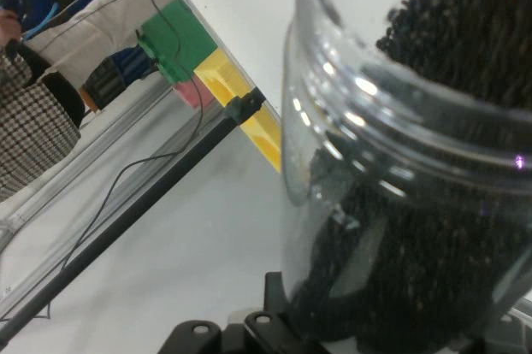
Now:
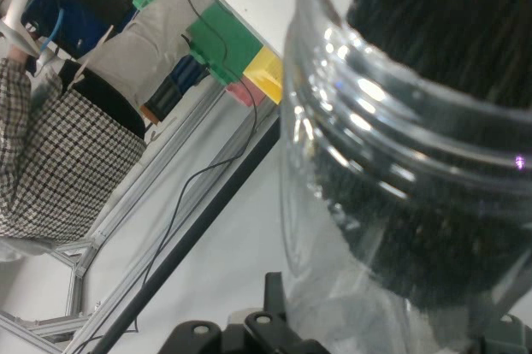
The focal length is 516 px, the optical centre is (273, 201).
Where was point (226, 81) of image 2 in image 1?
[174, 79]
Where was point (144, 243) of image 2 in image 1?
[65, 232]
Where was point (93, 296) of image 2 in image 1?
[3, 281]
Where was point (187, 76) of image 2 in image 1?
[134, 68]
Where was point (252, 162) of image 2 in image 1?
[193, 158]
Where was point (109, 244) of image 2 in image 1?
[27, 230]
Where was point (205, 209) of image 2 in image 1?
[138, 199]
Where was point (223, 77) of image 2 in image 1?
[172, 74]
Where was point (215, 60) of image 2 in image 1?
[166, 56]
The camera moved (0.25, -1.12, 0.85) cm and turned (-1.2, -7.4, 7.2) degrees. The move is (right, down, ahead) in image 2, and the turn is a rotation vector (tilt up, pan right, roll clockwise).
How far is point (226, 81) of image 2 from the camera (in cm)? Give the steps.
Same point in image 1: (174, 79)
Lens distortion: small
With the camera's turn undone = (174, 79) rotated by (1.2, 7.4, -7.2) degrees = (226, 79)
Parallax in y = 79 - 81 = -2 px, too small to triangulate
Estimated depth ≈ 205.3 cm
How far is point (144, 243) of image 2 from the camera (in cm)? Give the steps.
Same point in image 1: (65, 232)
Lens distortion: small
With the camera's turn undone = (65, 232) rotated by (1.2, 7.4, -7.2) degrees = (144, 241)
Parallax in y = 241 - 243 = -2 px, too small to triangulate
Estimated depth ≈ 214.3 cm
